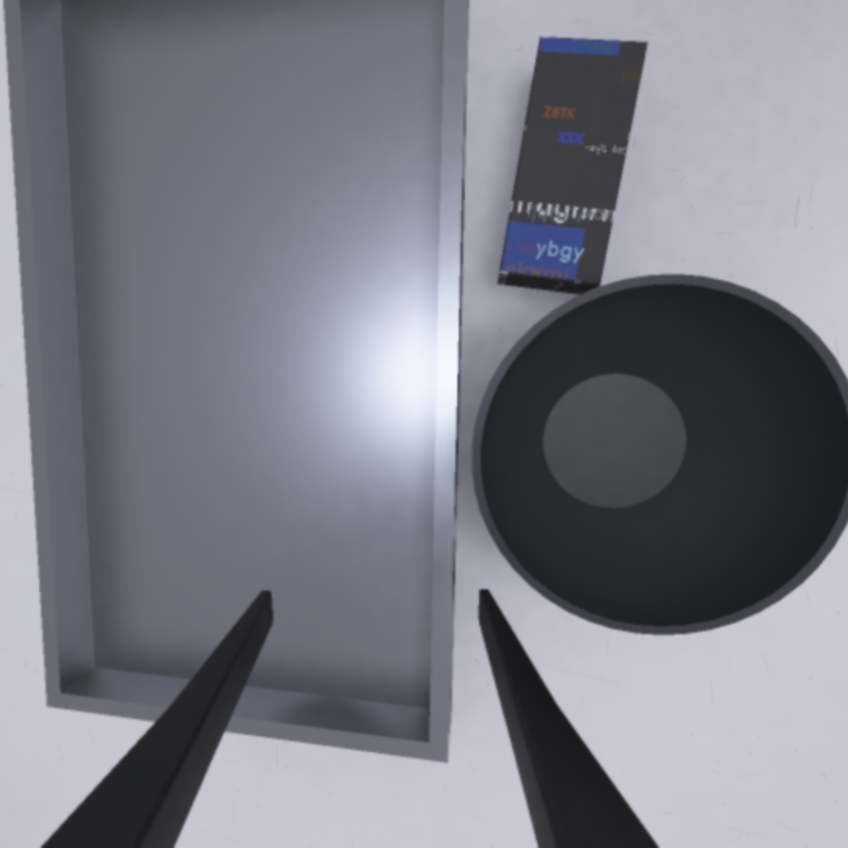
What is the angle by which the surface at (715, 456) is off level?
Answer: Around 49°
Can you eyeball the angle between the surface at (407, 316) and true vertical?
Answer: Around 90°
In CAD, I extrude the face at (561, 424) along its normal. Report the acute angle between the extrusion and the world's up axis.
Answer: Around 0°
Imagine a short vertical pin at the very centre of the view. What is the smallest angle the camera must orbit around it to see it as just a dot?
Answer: Around 8°
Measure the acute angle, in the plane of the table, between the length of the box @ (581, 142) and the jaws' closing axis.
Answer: Around 81°
